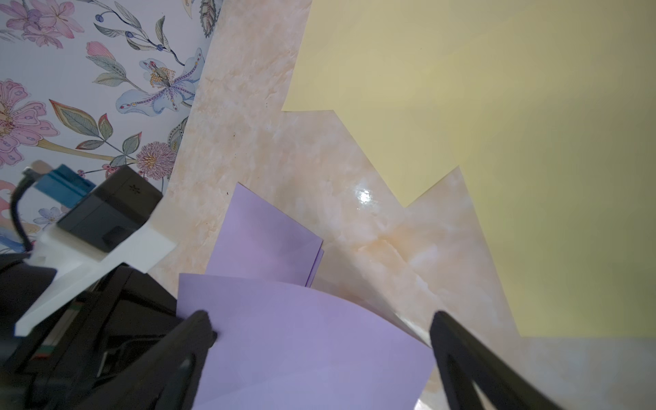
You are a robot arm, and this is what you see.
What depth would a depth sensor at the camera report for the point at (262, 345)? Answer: Roughly 7.3 in from the viewpoint.
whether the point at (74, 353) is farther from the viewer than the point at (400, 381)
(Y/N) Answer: N
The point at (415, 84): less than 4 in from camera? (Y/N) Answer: N
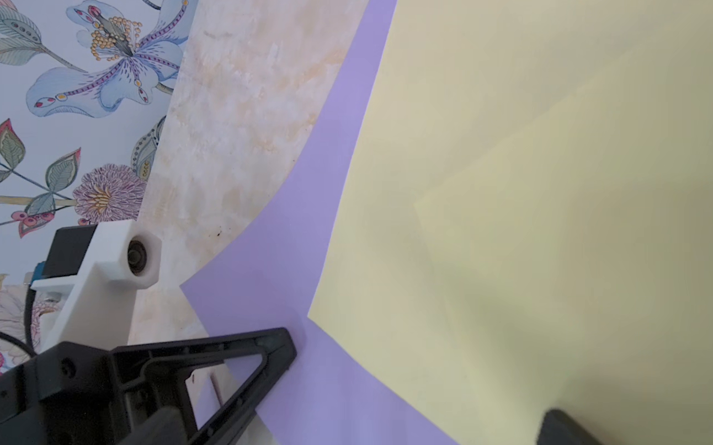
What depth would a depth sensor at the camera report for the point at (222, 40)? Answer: Roughly 13.7 in from the viewpoint.
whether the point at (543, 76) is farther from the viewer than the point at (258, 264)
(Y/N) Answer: N
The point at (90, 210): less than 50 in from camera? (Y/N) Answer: Y
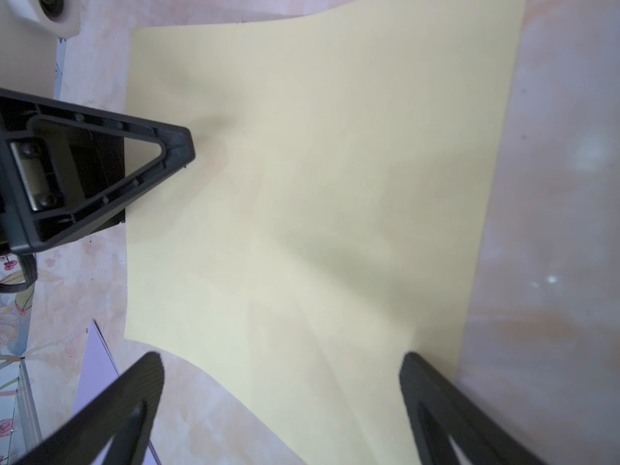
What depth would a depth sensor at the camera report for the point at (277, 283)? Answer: Roughly 5.3 in from the viewpoint.
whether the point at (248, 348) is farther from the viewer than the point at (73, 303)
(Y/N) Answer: N
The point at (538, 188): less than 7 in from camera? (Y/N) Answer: Y
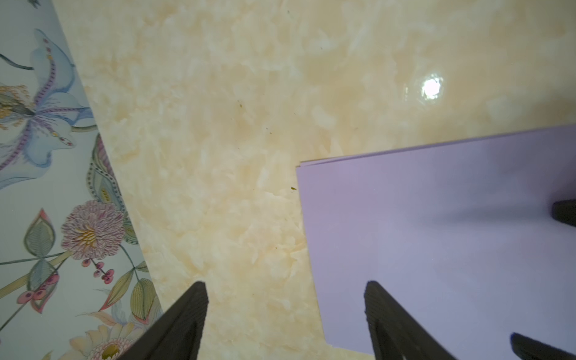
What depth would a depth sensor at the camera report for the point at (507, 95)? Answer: Roughly 5.6 in from the viewpoint.
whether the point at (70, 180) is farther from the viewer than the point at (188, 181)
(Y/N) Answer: Y
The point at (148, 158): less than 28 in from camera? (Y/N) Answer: Y
